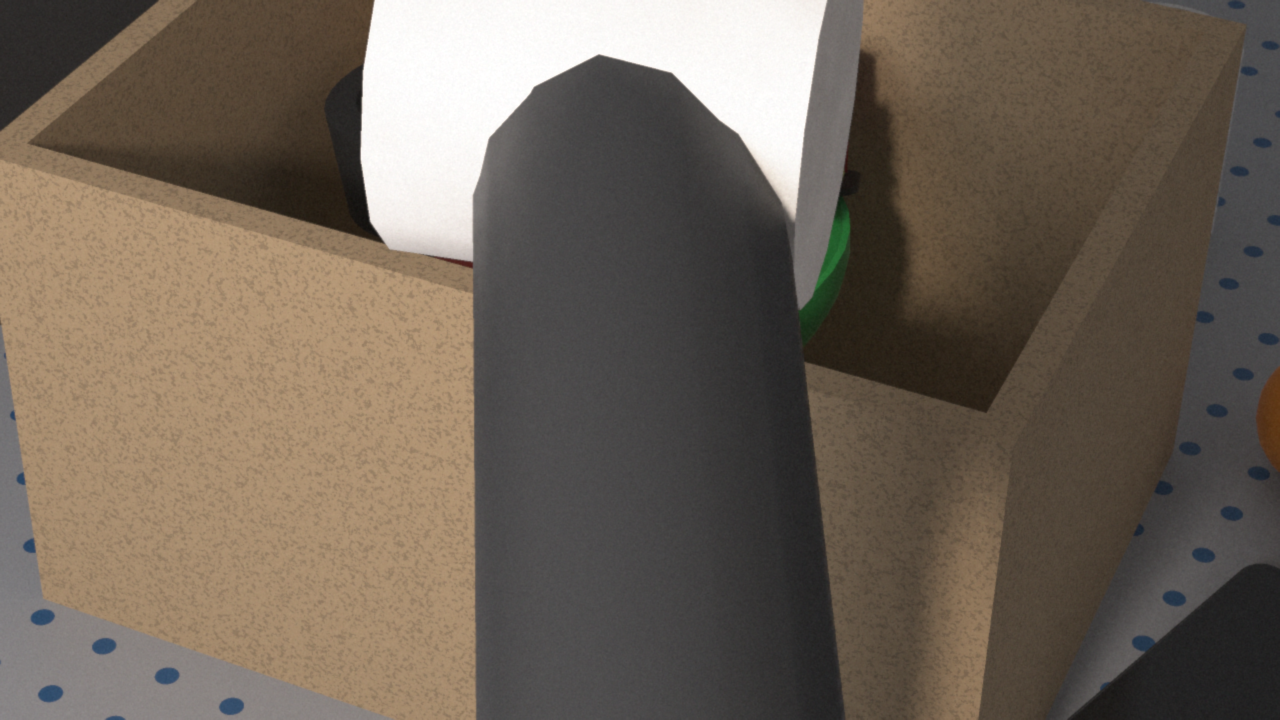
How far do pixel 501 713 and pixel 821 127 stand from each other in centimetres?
18.0

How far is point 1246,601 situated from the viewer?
113.9 centimetres

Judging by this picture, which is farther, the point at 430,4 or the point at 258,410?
the point at 258,410

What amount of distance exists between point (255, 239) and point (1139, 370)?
353mm

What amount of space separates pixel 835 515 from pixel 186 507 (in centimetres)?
28.1

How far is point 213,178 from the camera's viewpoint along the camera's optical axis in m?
1.151

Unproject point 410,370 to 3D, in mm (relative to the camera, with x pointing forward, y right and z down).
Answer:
(974, -82, 4)

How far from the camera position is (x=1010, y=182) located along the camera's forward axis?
3.844ft

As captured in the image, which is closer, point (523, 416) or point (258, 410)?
point (523, 416)

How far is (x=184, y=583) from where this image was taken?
3.591 ft

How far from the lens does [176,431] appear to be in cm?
104.6

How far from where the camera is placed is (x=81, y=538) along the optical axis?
3.630 feet

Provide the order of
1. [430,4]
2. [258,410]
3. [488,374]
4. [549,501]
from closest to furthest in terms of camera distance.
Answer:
[549,501] → [488,374] → [430,4] → [258,410]

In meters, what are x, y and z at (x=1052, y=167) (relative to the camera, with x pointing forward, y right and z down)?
(1.158, 0.175, -0.081)

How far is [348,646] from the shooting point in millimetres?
1073

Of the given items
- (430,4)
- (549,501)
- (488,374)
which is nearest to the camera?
(549,501)

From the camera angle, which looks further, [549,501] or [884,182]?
[884,182]

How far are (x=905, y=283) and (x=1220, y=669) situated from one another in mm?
230

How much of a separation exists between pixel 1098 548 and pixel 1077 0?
0.729 feet

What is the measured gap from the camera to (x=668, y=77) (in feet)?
1.954

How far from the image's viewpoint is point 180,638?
3.659 ft

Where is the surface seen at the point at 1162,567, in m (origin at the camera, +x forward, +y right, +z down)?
(1.167, 0.223, 0.088)

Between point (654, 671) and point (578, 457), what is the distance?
0.055m
